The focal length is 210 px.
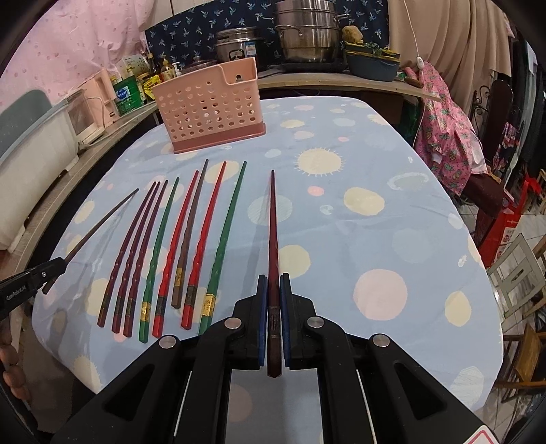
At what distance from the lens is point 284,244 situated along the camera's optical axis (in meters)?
0.197

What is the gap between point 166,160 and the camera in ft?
1.160

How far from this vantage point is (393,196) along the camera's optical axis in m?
0.219

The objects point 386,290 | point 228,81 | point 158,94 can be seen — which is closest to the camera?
point 386,290

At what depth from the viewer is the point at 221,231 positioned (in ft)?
0.715

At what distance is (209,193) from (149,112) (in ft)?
1.801

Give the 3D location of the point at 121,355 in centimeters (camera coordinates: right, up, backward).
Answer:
(-14.5, -11.9, -13.4)

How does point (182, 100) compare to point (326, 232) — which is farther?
point (182, 100)

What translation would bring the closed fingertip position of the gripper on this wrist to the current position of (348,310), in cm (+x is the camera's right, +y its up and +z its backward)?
(5.6, -2.6, -1.9)

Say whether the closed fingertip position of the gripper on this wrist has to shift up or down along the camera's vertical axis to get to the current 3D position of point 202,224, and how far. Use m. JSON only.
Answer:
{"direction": "up", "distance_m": 0.042}

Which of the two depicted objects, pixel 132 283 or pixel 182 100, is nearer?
pixel 132 283

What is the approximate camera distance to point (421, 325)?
0.126 metres

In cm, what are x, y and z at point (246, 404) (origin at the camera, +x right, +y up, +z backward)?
(-2.0, -12.3, -11.0)

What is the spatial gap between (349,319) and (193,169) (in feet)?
0.973

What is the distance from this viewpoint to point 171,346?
55mm

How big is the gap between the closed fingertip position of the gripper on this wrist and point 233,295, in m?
0.057

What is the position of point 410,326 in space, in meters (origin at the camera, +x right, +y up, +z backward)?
(0.106, -0.076, -0.128)

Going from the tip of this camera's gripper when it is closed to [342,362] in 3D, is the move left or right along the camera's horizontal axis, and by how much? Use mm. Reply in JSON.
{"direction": "right", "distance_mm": 19}

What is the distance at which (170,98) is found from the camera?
28.1cm

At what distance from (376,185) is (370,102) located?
68.2 centimetres

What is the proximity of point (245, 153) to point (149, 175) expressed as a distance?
0.184 meters

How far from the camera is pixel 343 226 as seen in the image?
0.201 meters

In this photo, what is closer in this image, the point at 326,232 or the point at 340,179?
the point at 326,232

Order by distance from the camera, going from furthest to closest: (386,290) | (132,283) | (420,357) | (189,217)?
(189,217) → (132,283) → (386,290) → (420,357)

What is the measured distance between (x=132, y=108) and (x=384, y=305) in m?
1.028

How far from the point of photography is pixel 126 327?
149mm

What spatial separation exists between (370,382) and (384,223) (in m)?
0.177
